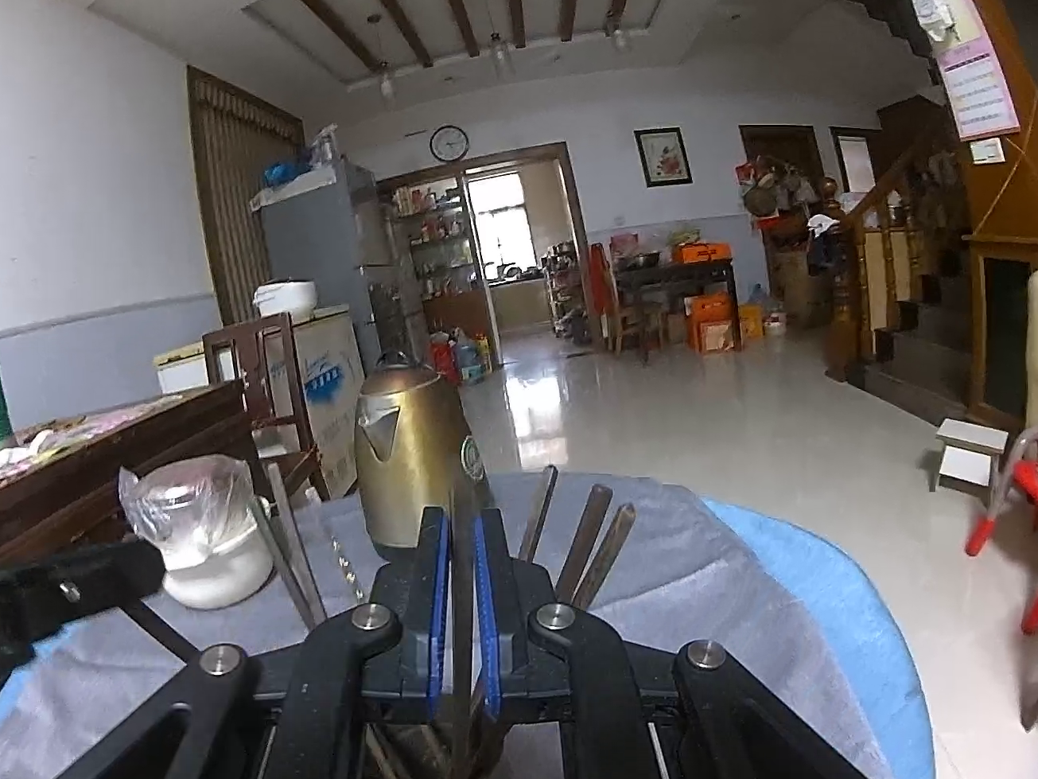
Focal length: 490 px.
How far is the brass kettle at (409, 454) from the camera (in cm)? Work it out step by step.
Actual size ≈ 13.0 cm
Edge pixels: (356, 470), (471, 436)
Size in pixels = √((471 − 356)² + (470 − 436)²) = 120 px
Distance from the camera = focal length × actual size / size in pixels = 490 × 13.0 / 120 = 53.1 cm
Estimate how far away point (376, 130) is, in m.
4.184
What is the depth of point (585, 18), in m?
2.799
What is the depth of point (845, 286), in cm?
211.8
